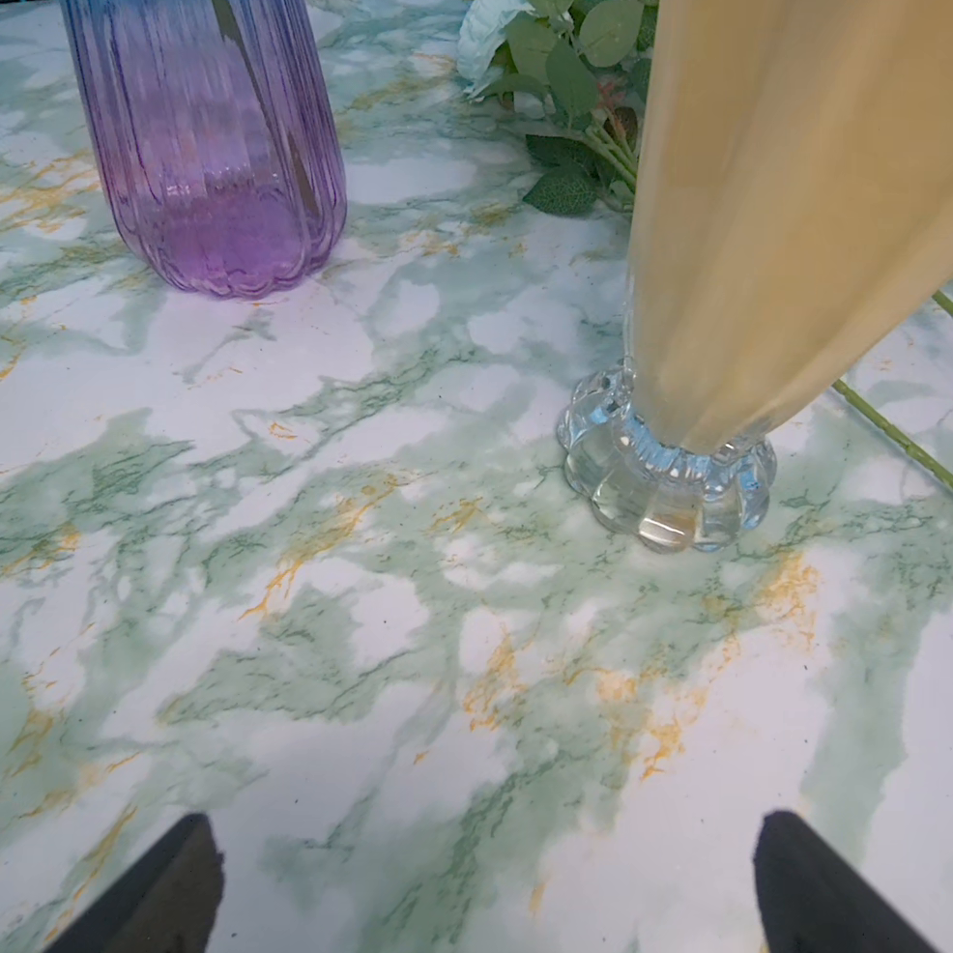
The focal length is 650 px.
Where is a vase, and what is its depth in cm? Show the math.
Position in the image: (203, 86)
Opposite edges: (90, 130), (322, 78)
Size in pixels = √((322 − 90)² + (130 − 78)²) = 238 px
Real size ≈ 9.4 cm
Distance from the camera = focal length × real size ÷ size in pixels = 650 × 9.4 ÷ 238 = 25.7 cm
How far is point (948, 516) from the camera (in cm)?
28.4
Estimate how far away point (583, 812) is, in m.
0.206
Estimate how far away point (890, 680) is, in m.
0.240
